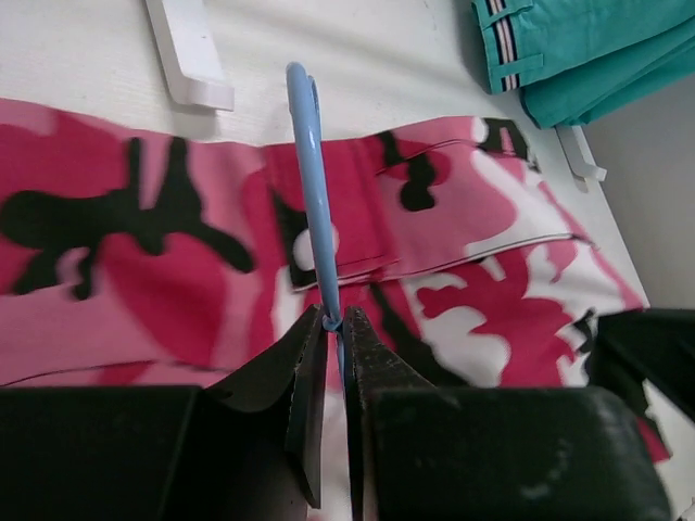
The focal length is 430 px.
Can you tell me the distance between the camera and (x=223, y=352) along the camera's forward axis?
0.195m

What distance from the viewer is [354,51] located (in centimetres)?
37.9

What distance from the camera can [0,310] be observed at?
0.169 meters

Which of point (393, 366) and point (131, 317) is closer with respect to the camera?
point (393, 366)

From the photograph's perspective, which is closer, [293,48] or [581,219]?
[293,48]

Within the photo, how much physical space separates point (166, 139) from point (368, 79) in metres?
0.210

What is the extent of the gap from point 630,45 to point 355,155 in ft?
1.151

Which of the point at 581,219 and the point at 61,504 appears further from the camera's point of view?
the point at 581,219

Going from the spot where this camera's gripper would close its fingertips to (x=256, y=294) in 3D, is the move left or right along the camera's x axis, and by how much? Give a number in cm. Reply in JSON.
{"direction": "left", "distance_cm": 4.1}

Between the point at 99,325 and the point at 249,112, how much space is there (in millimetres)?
172

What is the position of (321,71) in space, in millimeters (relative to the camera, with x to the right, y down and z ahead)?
(-23, -159, 345)

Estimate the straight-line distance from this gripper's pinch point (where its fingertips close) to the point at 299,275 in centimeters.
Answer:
8.6

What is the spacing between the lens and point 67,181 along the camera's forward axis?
7.61 inches

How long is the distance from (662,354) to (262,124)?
270 mm

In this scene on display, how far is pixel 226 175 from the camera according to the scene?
0.239 meters

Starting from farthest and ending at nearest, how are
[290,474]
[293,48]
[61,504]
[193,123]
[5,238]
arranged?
[293,48]
[193,123]
[5,238]
[290,474]
[61,504]

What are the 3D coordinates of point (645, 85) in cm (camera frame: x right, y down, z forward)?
(32.9, -20.2, 46.8)

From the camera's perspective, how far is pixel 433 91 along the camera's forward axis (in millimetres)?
429

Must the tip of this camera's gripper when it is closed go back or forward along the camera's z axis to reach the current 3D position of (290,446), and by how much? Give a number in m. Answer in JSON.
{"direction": "back", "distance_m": 0.086}

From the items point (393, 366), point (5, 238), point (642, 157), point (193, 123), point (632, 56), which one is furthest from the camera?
point (642, 157)

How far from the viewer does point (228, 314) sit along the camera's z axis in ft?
0.660

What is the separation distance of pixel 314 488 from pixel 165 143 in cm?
19.9

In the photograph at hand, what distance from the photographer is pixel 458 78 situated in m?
0.468

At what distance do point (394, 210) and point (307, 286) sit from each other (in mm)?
73

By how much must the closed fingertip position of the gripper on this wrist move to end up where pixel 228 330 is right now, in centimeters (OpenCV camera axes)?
(-5.1, 1.4, 4.9)

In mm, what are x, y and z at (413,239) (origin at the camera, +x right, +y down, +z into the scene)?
(37, -16, 252)

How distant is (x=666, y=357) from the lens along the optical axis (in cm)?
20.9
